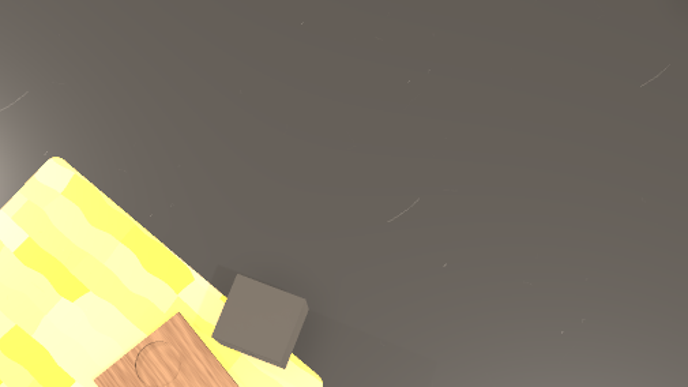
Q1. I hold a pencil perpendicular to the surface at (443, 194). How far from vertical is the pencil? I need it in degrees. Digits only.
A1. 0

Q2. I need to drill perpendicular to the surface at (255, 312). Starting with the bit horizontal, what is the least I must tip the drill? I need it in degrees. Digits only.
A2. 90

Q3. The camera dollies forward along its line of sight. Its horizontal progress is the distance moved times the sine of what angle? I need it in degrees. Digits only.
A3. 17

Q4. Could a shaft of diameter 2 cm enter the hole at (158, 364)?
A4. Yes

